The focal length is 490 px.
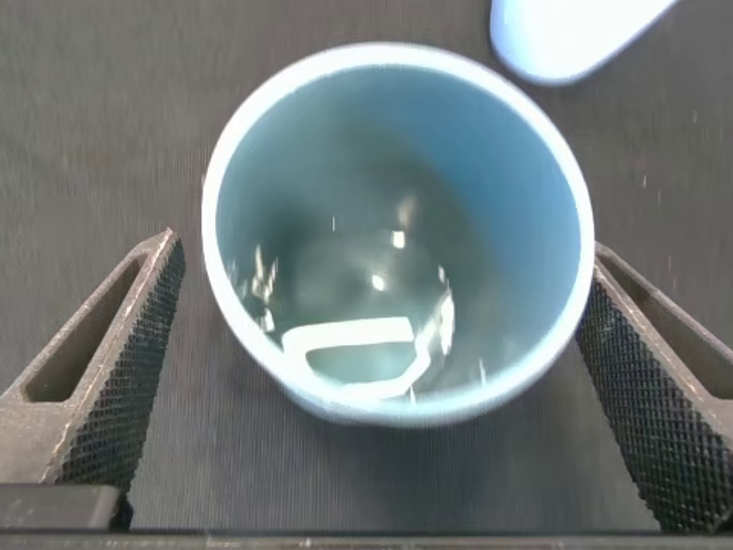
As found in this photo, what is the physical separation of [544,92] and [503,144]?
144 mm

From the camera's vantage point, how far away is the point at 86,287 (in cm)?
17.7

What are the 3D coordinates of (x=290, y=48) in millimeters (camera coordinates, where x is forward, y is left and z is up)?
(224, 35, 105)

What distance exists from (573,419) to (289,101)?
0.150m

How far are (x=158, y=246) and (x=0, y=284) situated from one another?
105mm

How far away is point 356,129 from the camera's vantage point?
0.117 metres

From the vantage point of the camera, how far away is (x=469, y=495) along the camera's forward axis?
6.68 inches

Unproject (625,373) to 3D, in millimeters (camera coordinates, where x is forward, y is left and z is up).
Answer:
(102, -51, -19)

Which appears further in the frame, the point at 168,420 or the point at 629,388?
the point at 168,420

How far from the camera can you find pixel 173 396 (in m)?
0.168

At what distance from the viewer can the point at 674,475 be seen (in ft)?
0.288

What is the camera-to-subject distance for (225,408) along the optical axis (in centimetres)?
16.9

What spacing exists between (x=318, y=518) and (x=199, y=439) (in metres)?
0.048

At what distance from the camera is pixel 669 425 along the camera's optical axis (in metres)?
0.089

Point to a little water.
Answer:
(362,330)

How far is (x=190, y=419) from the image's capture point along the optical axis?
0.166m

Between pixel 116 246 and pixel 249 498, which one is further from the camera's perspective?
pixel 116 246
